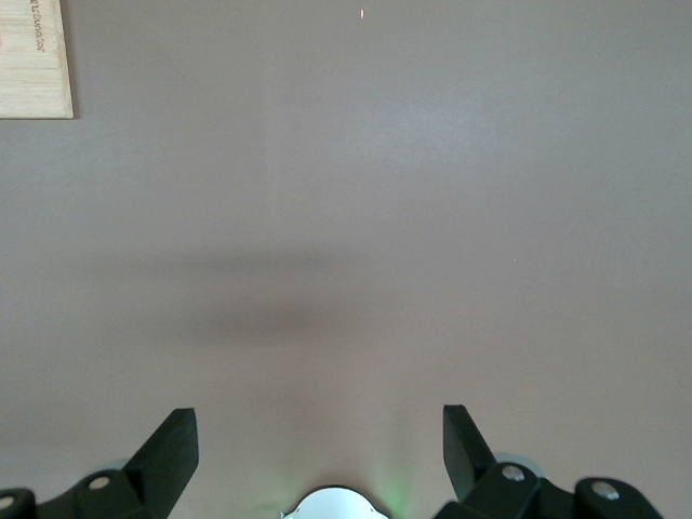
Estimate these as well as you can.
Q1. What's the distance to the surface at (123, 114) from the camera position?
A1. 59.8cm

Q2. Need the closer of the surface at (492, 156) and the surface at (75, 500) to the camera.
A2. the surface at (75, 500)

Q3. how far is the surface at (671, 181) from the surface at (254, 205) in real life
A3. 61.4cm

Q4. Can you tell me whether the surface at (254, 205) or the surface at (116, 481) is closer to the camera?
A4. the surface at (116, 481)

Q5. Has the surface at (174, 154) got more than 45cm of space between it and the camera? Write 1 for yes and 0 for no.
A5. 1

